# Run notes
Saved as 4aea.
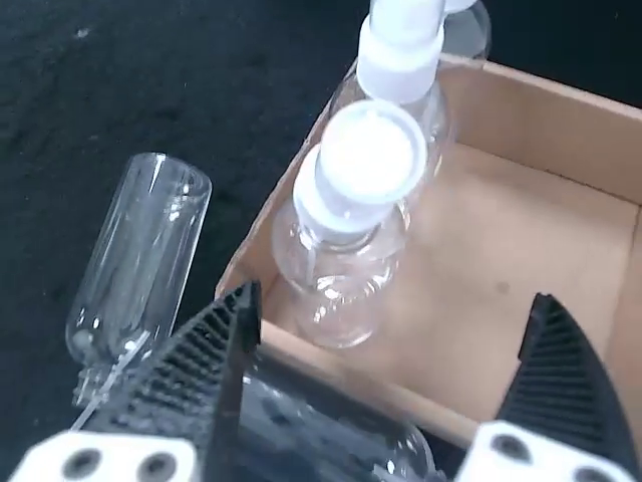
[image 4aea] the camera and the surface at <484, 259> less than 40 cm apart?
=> Yes
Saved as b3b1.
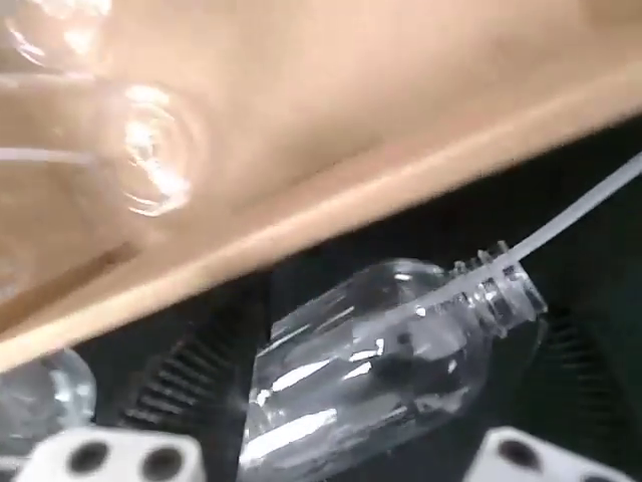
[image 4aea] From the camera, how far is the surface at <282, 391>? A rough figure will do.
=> About 19 cm
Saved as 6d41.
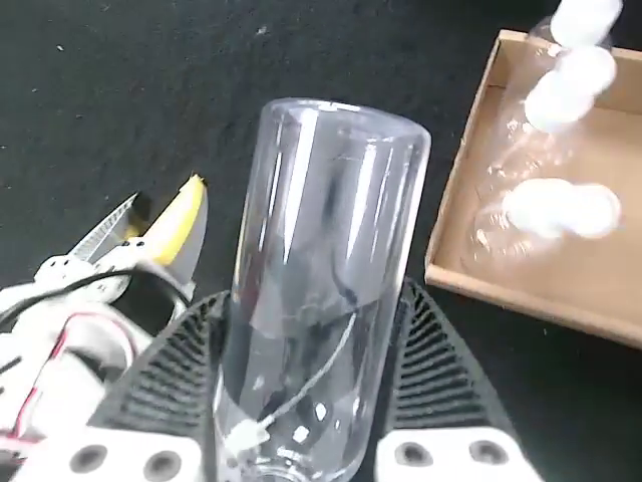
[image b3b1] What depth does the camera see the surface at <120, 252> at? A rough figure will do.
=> About 16 cm
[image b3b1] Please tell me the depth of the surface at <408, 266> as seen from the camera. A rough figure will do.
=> About 13 cm
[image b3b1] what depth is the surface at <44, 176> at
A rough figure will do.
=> About 14 cm
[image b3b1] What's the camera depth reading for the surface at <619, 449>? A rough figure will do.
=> About 7 cm
